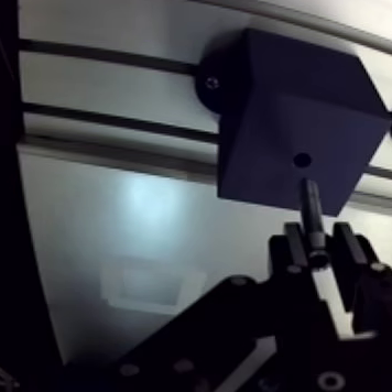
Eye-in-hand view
Pick the nearer of the surface at (357, 142) and the surface at (214, 53). Reply in plain English. The surface at (357, 142) sits closer.
Check the photo: how much farther is the surface at (172, 273) than the surface at (245, 42), in centimetres? A rough figure will do. Reply in plain English. Close to 17 cm.
Camera-to-dark blue block at (295, 119) range, in centimetres? A rough figure will do. Reply in plain English. The depth is 20 cm.
Which of these is closer to the viewer: the surface at (108, 337) or the surface at (138, 156)? Reply in plain English. That's the surface at (138, 156).
How far is the surface at (108, 337) to the dark blue block at (295, 119), in centimetres? A rough figure will do. Reply in plain English. Estimated: 41 cm.
Tell me how far into the scene the surface at (389, 58) sits, measured from the camera. I need it in centimetres. A rough figure will do. Reply in plain English. Roughly 24 cm.
What's the distance between the surface at (172, 273) and the surface at (138, 156), in centimetres? A rough figure will do. Reply in plain English. 14 cm
